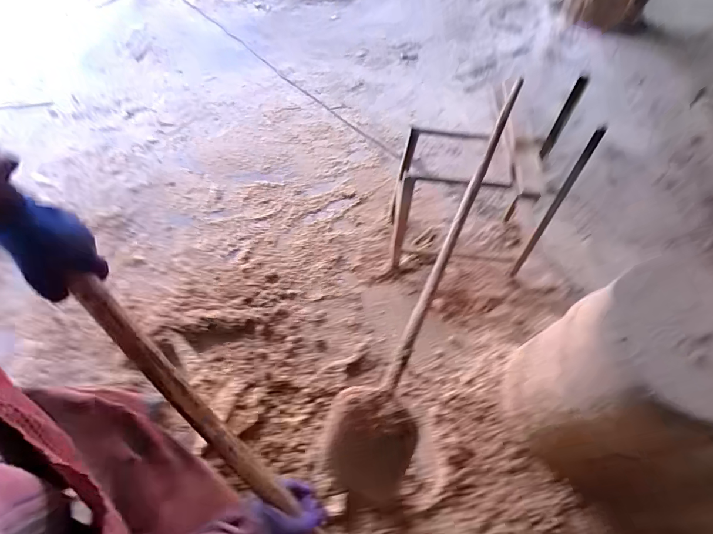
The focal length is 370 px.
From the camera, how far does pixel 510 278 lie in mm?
1538

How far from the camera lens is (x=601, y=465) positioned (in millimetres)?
1040

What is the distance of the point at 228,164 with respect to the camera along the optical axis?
85.92 inches

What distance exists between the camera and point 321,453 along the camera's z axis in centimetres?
116.5

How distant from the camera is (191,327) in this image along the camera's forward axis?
4.756ft

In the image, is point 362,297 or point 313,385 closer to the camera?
point 313,385

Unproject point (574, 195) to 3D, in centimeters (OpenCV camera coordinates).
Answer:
(110.2, -36.0, 184.5)

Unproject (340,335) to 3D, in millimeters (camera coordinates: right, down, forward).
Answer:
(-63, 267, 1427)

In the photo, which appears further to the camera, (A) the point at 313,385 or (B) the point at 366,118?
(B) the point at 366,118

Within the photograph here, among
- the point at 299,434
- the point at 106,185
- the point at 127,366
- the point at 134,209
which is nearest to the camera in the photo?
the point at 299,434

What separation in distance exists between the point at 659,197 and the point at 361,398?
6.018ft

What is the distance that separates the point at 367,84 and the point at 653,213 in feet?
6.353

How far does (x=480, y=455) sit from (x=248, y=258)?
1217mm

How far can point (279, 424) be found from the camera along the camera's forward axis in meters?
1.231

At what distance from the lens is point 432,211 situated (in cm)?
186.8

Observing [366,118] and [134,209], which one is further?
[366,118]

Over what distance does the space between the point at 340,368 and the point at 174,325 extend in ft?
2.269

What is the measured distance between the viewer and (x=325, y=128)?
7.672 feet

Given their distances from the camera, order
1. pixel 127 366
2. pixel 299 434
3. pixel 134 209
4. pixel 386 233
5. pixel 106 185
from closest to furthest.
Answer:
pixel 299 434 → pixel 127 366 → pixel 386 233 → pixel 134 209 → pixel 106 185

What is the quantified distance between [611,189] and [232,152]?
6.901ft

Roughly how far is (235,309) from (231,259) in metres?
0.300

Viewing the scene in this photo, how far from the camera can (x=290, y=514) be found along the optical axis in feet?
1.881

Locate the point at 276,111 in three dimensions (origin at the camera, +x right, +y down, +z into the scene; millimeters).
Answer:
(-545, -1055, 2482)
